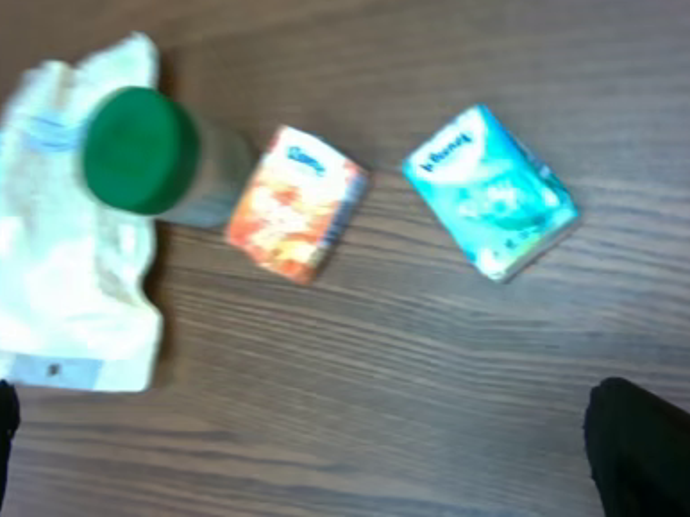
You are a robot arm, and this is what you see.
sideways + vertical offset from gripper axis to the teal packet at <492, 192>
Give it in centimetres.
right: 8.4 centimetres, then down: 4.2 centimetres

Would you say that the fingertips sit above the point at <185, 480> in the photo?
yes

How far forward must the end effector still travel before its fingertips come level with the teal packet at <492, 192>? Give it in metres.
0.177 metres

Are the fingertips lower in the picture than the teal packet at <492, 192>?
yes

